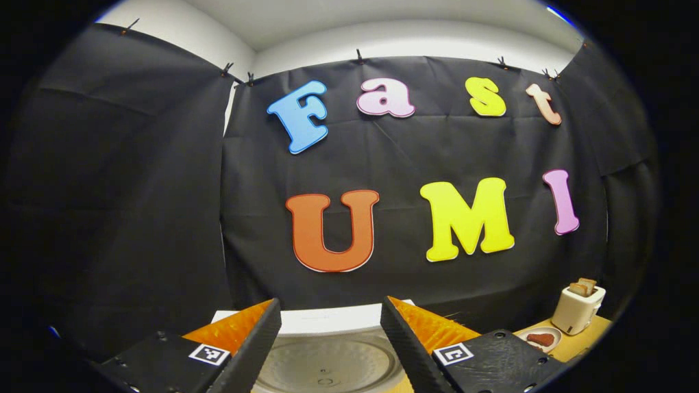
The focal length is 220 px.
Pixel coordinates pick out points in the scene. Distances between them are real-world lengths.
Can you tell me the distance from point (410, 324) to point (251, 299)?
74.1 cm

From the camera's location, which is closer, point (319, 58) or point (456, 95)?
point (456, 95)

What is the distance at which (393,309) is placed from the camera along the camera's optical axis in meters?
0.122

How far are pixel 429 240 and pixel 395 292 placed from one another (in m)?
0.211

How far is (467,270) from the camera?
59.1 cm

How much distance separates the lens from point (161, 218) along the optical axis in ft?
1.539

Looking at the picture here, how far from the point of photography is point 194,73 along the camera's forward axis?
1.921ft

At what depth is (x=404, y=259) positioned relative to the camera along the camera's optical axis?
628 millimetres

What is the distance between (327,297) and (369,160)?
1.703ft

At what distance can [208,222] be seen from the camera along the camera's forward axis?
2.046 ft

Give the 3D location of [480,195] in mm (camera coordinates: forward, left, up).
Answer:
(640, -438, 8)

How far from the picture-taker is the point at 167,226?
48.4 centimetres

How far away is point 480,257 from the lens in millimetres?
595

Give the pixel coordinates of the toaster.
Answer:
[576, 308]

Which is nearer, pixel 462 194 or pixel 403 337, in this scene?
pixel 403 337

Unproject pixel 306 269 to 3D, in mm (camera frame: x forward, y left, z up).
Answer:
(642, 133, -260)

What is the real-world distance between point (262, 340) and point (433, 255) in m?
0.626

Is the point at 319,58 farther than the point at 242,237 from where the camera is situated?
Yes
